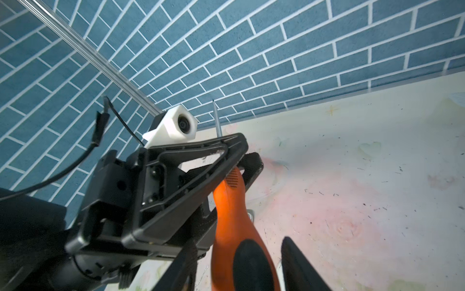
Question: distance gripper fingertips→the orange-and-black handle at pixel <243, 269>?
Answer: Distance is 20 millimeters.

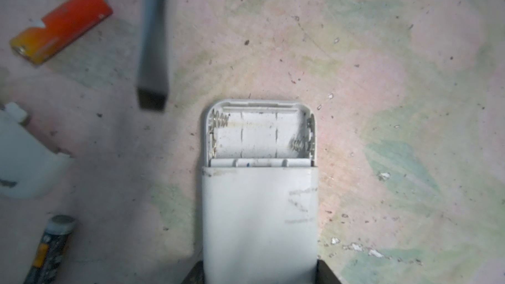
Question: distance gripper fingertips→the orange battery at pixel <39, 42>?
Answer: Distance is 141 millimeters.

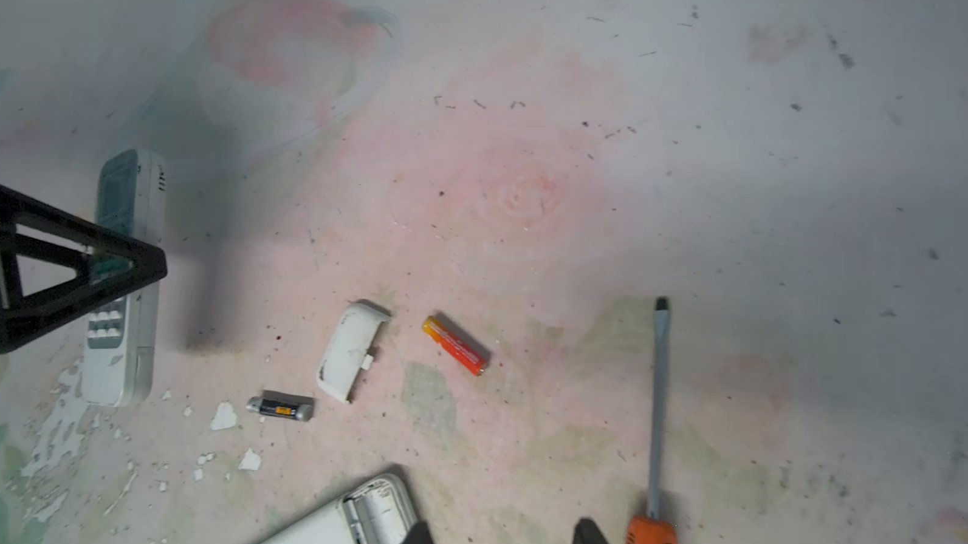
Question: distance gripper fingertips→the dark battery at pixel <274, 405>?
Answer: Distance is 211 millimeters.

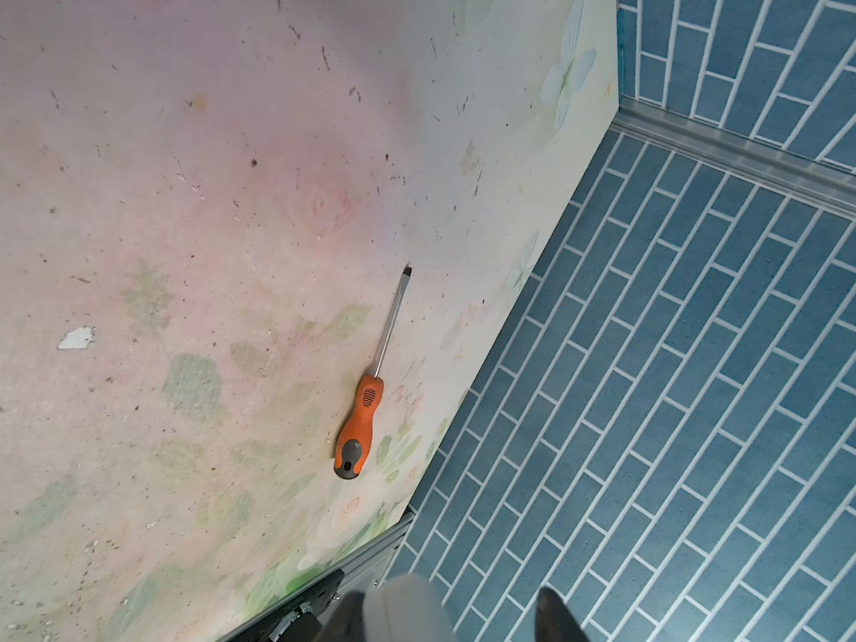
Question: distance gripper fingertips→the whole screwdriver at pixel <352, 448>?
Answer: Distance is 306 millimeters.

